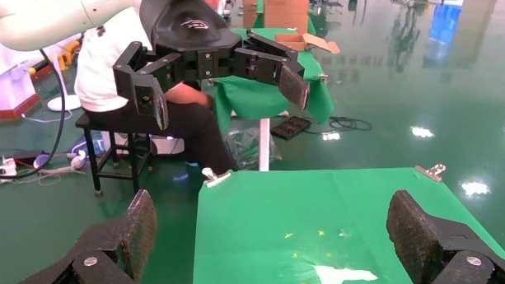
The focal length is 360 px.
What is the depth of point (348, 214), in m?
0.771
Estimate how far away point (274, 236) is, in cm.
71.7
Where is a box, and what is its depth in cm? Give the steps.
Pixel: (284, 8)
Opposite edges: (264, 14), (307, 14)
Span in pixels = 307 - 264 = 43 px
Real span ≈ 40.6 cm
Distance = focal length · real span / span in pixels = 360 · 40.6 / 43 = 339.9 cm
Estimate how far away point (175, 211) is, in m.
1.831
